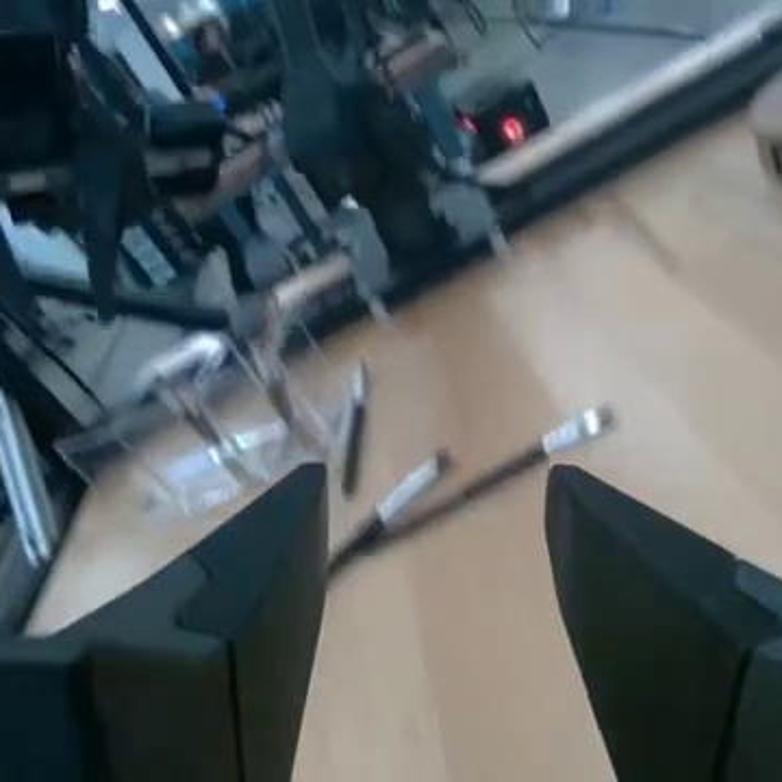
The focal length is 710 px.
Compared with the fingertips, the brush near column 483, row 483 sits off to the side by 0.045 metres to the right.
To be level with the brush near column 483, row 483, the gripper must still advance 0.220 metres.
